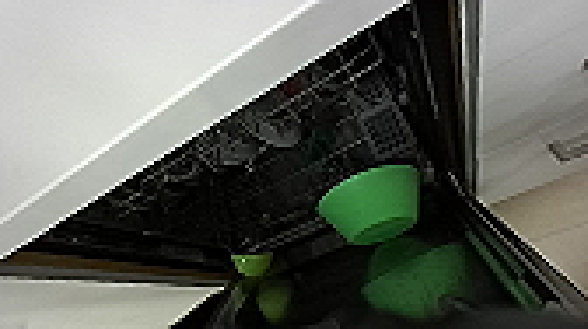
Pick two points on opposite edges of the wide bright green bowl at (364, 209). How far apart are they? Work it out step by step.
Physical size: about 17.2 cm
Edge pixels: (332, 222), (419, 187)
Size in pixels = sqrt((419 - 332)^2 + (222 - 187)^2) = 94 px
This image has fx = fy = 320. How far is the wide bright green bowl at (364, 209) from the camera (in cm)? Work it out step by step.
Depth = focal length * physical size / size in pixels = 320 * 17.2 / 94 = 58.6 cm
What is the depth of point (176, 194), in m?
0.933
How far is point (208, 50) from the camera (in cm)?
16.5
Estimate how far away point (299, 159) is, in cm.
88.9
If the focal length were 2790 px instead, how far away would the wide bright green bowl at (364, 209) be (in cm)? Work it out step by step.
Depth = focal length * physical size / size in pixels = 2790 * 17.2 / 94 = 510.5 cm
